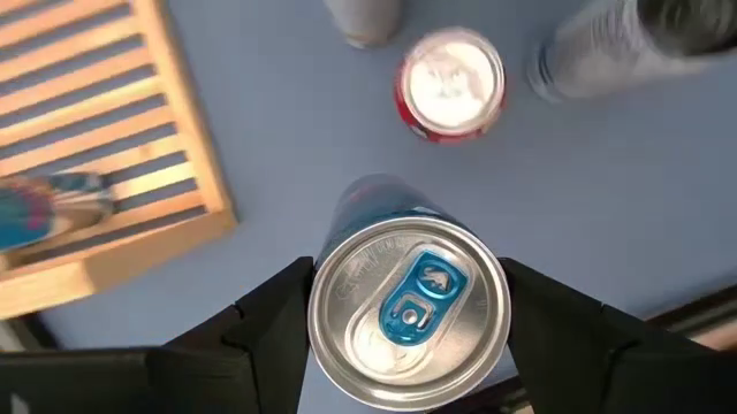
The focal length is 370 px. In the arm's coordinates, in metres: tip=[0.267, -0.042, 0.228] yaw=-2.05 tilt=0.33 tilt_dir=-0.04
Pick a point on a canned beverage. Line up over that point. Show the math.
Canned beverage: pixel (408, 312)
Where the gripper would land: (406, 275)
Offset right in the image ~ 0.002 m
Offset up in the image ~ -0.006 m
Image right, in the arm's axes = (cos(yaw), sin(yaw)) = (cos(-2.05), sin(-2.05)) = (-0.461, -0.887)
Image up, in the arm's axes = (-sin(yaw), cos(yaw)) = (0.887, -0.461)
Move = offset right * image right + offset up * image up = 0.002 * (-0.461, -0.887) + (-0.006) * (0.887, -0.461) = (-0.006, 0.001) m
New position = tip + move = (0.267, -0.042) + (-0.006, 0.001) = (0.261, -0.041) m
Distance to move = sqrt((-0.006)**2 + 0.001**2) = 0.006 m
Lined up already (within 0.02 m)? 0.006 < 0.02, so yes
